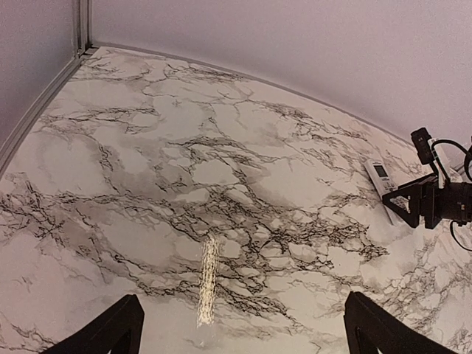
How much does the wrist need to advance for the fingertips to be even with the white remote control at pixel (376, 169)?
Answer: 31.4 cm
How far do I shift left or right to line up with the white remote control at pixel (376, 169)?
Answer: 24.1 cm right
